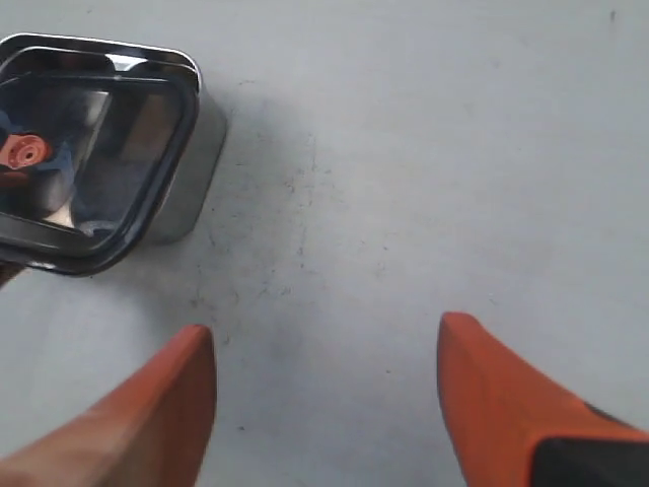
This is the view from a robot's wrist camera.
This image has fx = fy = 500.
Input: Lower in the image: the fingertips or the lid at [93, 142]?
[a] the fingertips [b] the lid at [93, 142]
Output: [a] the fingertips
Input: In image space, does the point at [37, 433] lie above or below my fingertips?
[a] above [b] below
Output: [b] below
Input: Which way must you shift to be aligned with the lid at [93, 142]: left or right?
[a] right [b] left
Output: [b] left
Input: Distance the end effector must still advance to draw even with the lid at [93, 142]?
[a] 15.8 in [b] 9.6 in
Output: [b] 9.6 in
